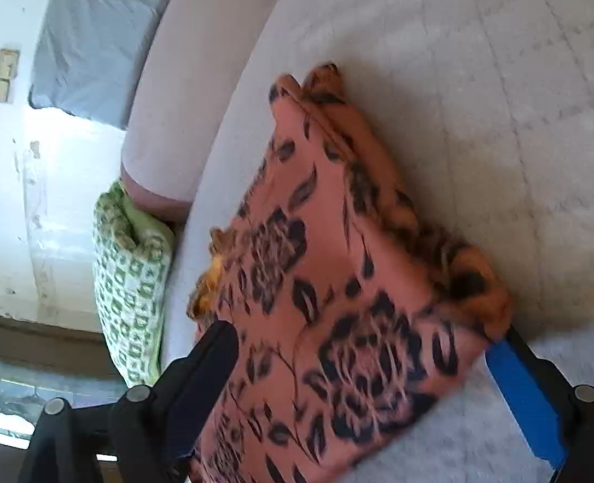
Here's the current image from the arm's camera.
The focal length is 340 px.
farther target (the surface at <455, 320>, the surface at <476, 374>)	the surface at <476, 374>
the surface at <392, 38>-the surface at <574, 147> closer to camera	the surface at <574, 147>
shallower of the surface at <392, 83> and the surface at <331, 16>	the surface at <392, 83>
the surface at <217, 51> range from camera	57 cm
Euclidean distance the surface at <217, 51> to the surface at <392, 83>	52 cm
